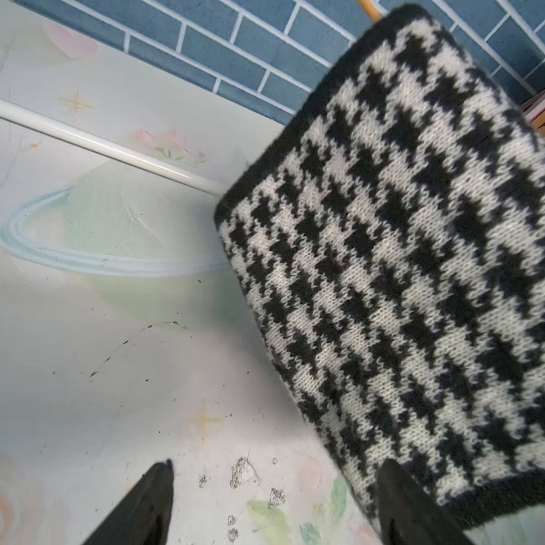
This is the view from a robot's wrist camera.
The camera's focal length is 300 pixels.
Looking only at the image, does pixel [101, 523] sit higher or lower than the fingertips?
Pixel [101, 523] is lower in the image.

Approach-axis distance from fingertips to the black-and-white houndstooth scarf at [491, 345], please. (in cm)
That'd be 6.0 centimeters.

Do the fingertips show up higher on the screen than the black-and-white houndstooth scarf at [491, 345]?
No.

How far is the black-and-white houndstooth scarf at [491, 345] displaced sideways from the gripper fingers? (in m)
0.106 meters to the right to line up with the black-and-white houndstooth scarf at [491, 345].

